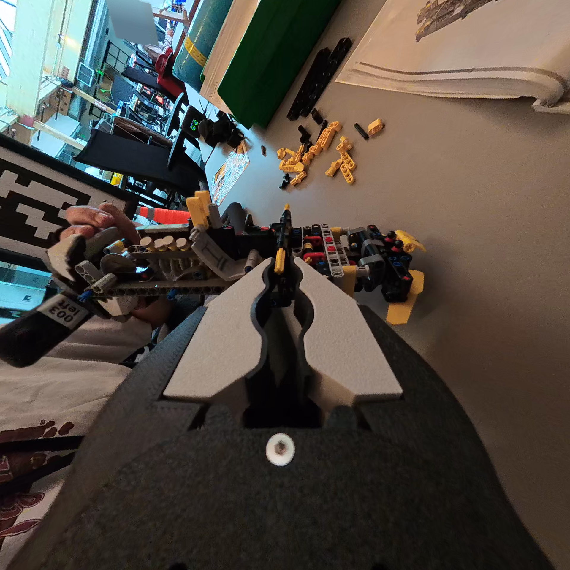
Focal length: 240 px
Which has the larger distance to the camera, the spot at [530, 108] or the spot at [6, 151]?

spot at [6, 151]

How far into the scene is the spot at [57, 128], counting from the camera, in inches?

196.7

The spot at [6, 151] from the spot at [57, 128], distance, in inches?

270.2

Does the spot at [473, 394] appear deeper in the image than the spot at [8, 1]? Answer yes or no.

no

